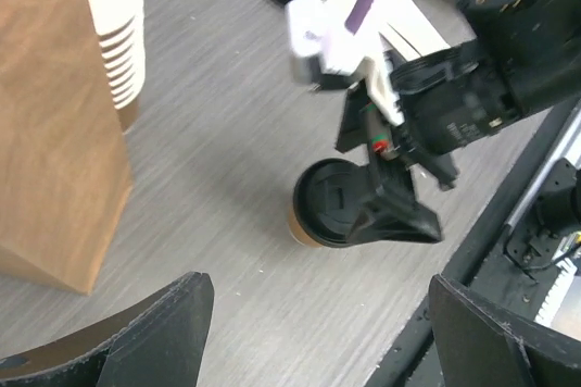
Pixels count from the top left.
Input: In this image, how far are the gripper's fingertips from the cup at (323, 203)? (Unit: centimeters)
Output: 25.1
